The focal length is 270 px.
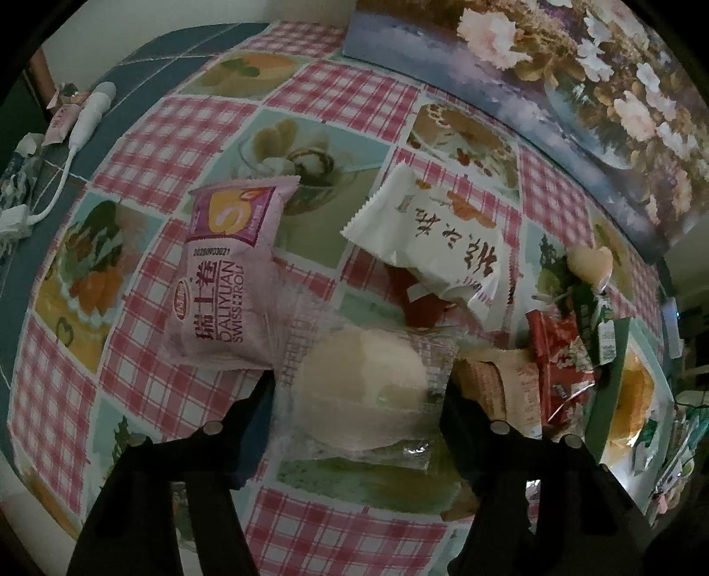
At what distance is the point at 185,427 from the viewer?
119 millimetres

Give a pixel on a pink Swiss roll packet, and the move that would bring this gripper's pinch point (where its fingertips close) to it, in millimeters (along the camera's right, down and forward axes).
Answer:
(221, 284), offset (-55, -43, -25)

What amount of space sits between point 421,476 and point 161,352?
0.550ft

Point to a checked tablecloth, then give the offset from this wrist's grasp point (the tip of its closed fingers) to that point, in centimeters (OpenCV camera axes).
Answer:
(168,146), offset (-15.2, -16.4, 2.7)

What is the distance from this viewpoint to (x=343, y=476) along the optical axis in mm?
128

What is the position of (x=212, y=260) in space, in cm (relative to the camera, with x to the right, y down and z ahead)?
(-6.1, -1.9, 10.6)

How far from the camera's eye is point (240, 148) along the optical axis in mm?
166

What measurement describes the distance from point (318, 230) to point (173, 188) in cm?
11.3

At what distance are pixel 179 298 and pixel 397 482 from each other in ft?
0.490

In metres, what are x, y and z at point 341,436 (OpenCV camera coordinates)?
(-0.005, 0.053, 0.101)

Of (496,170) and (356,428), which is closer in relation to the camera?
(356,428)

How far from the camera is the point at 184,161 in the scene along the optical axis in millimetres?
156

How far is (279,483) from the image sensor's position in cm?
12.1

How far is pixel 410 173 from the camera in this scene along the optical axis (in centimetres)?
13.7

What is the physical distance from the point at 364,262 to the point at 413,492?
142 mm

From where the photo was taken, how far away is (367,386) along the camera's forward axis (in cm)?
10.0

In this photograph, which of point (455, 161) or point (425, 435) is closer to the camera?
point (425, 435)

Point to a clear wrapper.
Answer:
[363,376]

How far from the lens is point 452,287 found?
120 millimetres

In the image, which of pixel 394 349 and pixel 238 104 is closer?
pixel 394 349
